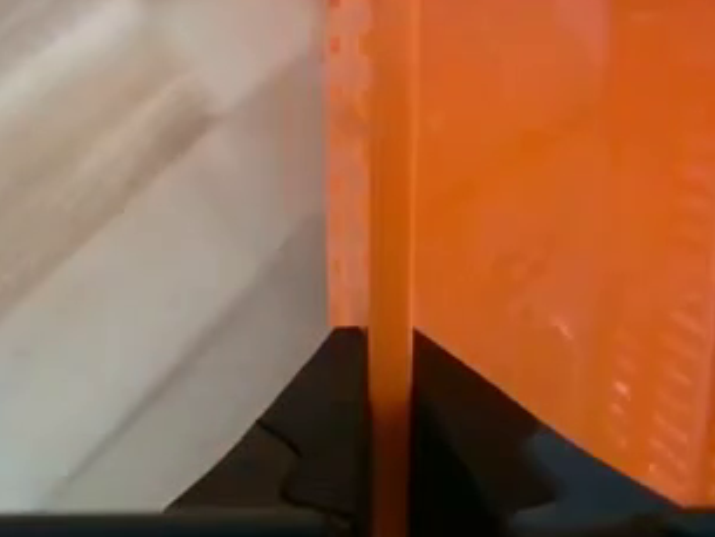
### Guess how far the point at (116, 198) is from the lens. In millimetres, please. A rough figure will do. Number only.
200

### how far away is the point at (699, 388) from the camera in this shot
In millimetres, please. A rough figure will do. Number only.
235

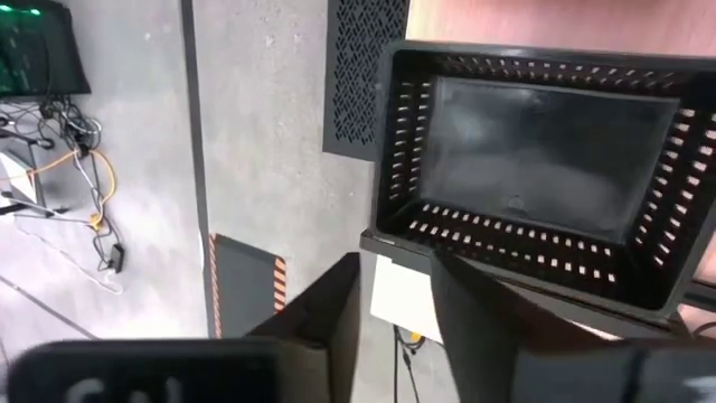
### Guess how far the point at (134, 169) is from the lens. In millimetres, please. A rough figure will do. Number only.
2138

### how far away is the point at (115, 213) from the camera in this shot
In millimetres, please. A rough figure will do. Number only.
2394

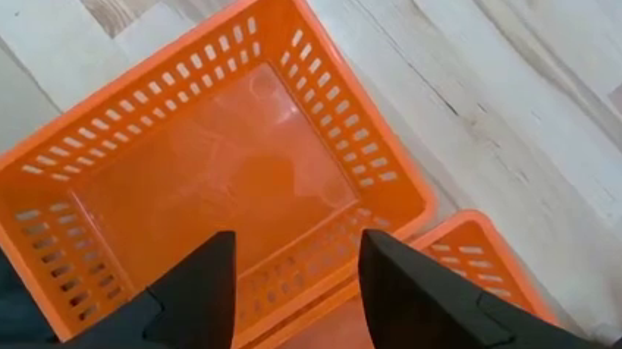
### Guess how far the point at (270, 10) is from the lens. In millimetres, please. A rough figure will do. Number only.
190

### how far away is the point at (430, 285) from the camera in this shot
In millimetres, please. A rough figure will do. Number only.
79

